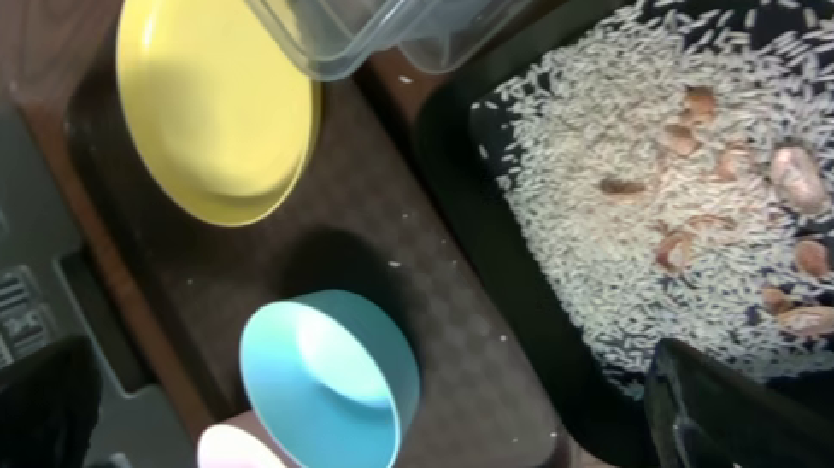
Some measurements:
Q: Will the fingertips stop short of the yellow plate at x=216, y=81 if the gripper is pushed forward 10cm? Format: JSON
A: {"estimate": true}
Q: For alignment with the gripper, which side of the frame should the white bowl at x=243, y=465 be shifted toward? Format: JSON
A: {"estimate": "right"}
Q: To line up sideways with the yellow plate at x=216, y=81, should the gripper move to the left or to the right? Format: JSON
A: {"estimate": "left"}
